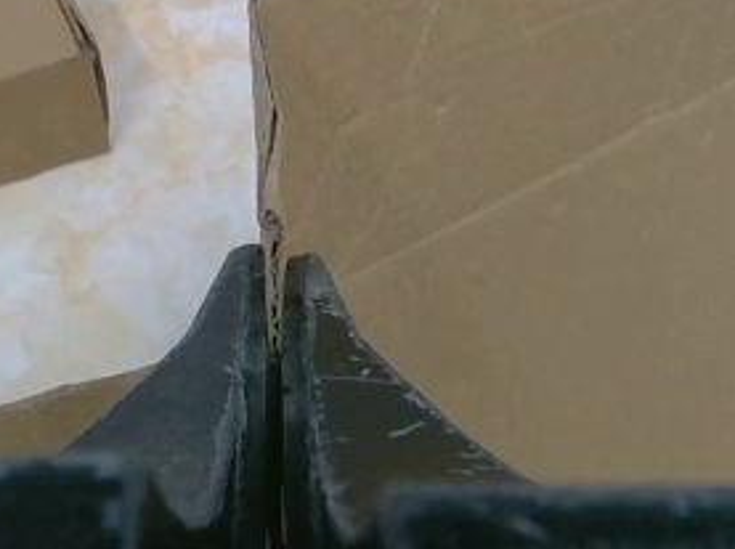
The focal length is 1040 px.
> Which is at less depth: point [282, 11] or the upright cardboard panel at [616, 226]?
point [282, 11]
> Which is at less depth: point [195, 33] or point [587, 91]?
point [587, 91]
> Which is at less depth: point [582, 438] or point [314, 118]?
point [314, 118]
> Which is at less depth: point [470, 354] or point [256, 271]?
point [256, 271]
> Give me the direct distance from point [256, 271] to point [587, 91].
0.105 m
